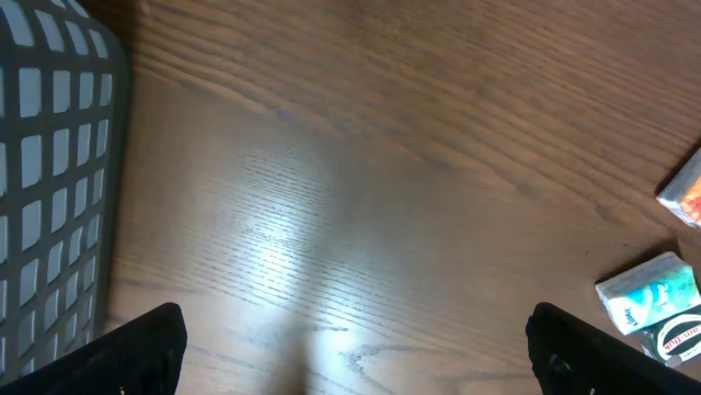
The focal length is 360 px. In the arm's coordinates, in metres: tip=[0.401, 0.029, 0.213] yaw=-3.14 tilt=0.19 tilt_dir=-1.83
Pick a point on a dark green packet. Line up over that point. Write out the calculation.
Dark green packet: pixel (670, 339)
Spot straight below the gripper: (338, 169)
Error right in the picture ≈ 0.327 m
Error up in the picture ≈ -0.165 m
Picture right, in the arm's axes = (cos(yaw), sin(yaw)) = (cos(-3.14), sin(-3.14)) = (-1.000, -0.002)
Picture up, in the arm's axes = (-sin(yaw), cos(yaw)) = (0.002, -1.000)
Move = error right × picture right + error up × picture up = 0.327 × (-1.000, -0.002) + (-0.165) × (0.002, -1.000) = (-0.327, 0.164) m
Target = tip + move = (0.401, 0.029) + (-0.327, 0.164) = (0.074, 0.193) m
Distance to move = √((-0.327)² + 0.164²) = 0.366 m
Lined up before moving (within 0.02 m)? 0.366 ≥ 0.02, so no
